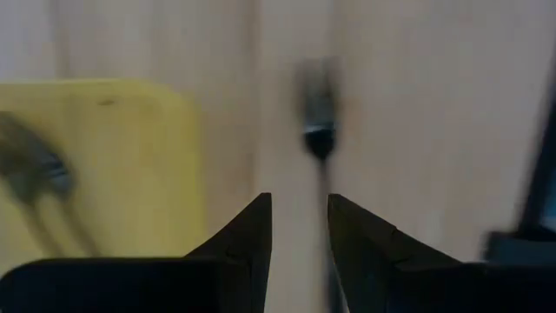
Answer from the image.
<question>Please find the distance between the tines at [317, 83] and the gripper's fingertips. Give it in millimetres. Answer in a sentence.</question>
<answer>Measured from the fingertips, the tines at [317, 83] is 111 mm away.</answer>
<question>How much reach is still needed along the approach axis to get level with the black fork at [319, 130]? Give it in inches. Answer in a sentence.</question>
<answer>Along the tool axis, the black fork at [319, 130] sits beyond the tool tip by 3.9 in.</answer>
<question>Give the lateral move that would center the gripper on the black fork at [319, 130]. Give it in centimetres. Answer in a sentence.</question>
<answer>Lining my fingers up with the black fork at [319, 130] takes a sideways move of 1.8 cm right.</answer>
